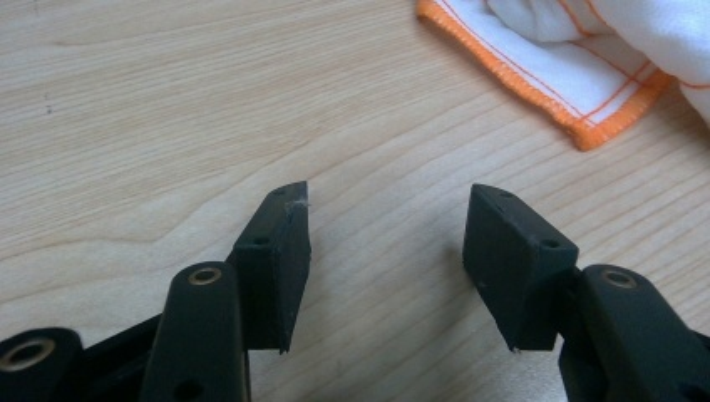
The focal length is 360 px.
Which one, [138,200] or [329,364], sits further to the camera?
[138,200]

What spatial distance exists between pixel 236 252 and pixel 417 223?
6.3cm

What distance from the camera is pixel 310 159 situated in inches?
4.98

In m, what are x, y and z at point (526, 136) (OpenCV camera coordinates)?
(0.062, -0.024, 0.132)

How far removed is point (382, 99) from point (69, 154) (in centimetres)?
11.4

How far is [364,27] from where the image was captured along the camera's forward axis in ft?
0.530

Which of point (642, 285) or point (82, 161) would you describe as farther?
point (82, 161)

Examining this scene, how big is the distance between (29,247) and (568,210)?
6.66 inches

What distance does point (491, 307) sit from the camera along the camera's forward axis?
0.267 feet

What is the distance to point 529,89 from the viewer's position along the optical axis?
0.137m

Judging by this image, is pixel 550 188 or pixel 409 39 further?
pixel 409 39

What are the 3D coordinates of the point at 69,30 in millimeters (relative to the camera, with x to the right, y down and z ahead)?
(-126, -75, 160)

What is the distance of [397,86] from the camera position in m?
0.144

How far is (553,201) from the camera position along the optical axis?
4.67 inches

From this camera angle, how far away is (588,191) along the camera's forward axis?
121mm

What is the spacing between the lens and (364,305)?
0.335 ft

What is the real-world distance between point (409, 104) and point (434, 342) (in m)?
0.086
